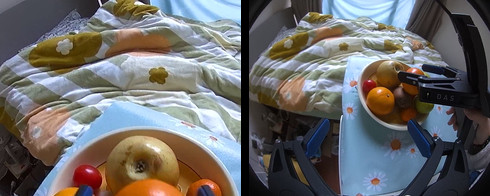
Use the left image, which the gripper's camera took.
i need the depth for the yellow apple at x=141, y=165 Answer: The depth is 14 cm.
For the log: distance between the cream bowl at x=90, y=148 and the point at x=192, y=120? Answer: Roughly 30 cm.
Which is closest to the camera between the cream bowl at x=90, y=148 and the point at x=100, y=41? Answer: Closer: the cream bowl at x=90, y=148
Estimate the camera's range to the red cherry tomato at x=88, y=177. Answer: The depth is 17 cm.
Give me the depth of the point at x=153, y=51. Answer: Approximately 72 cm.
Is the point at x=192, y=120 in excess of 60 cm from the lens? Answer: No
